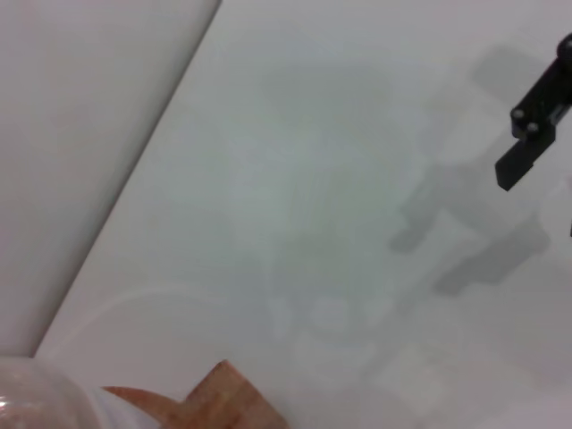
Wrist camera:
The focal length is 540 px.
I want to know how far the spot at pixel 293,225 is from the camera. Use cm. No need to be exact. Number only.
39
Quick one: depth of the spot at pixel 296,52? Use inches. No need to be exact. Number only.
18
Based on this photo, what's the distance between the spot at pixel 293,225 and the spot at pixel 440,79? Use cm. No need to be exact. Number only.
16
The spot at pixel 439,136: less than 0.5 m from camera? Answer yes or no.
Yes
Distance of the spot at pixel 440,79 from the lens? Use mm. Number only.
424
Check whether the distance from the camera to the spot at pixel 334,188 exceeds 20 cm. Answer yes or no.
Yes
